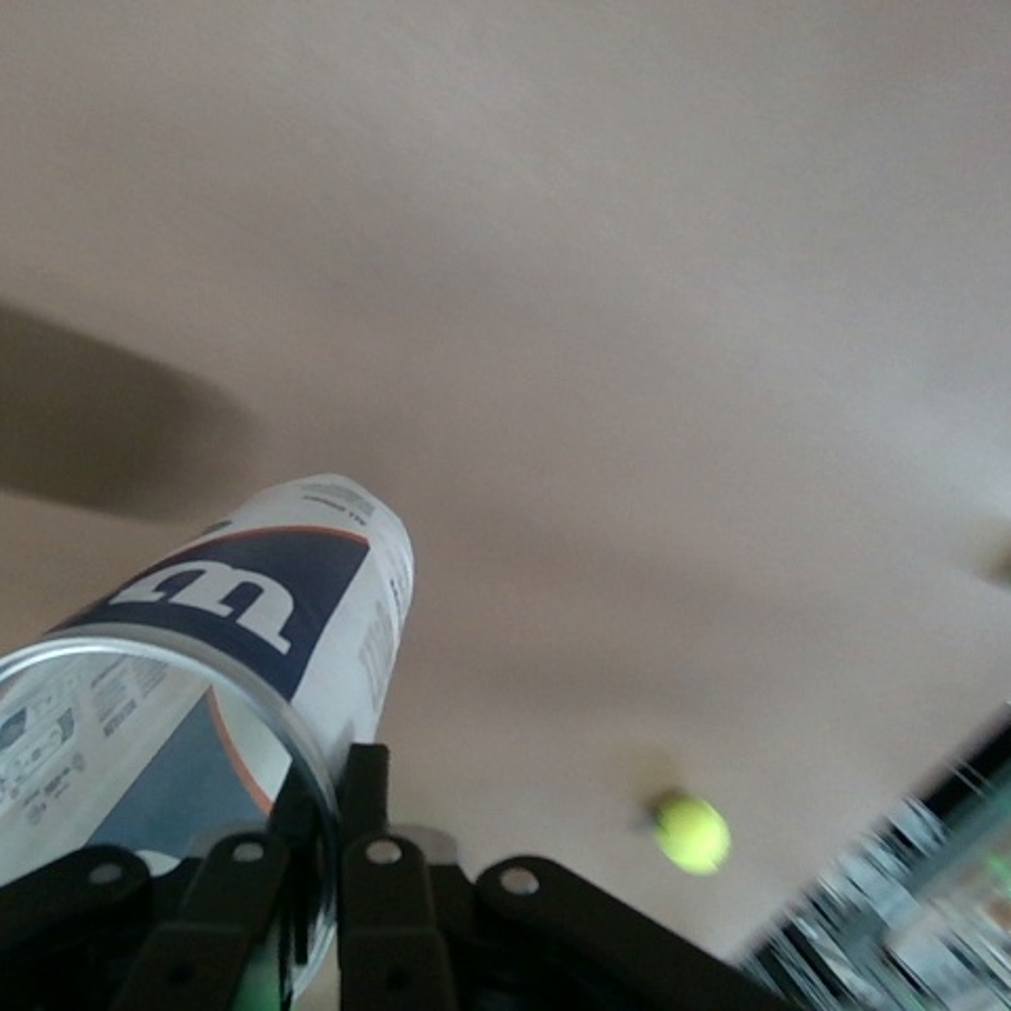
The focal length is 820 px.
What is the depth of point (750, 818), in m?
0.951
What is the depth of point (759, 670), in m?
0.738
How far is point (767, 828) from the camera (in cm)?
99.9
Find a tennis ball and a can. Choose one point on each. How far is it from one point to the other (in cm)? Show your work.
Tennis ball: pixel (689, 826), depth ≈ 77.9 cm
Can: pixel (146, 727), depth ≈ 20.8 cm
Difference across the image ≈ 42.7 cm
Depth difference = 77.9 − 20.8 = 57.1 cm
Distance = √(difference across the image² + depth difference²) = √(42.7² + 57.1²) = 71.3 cm
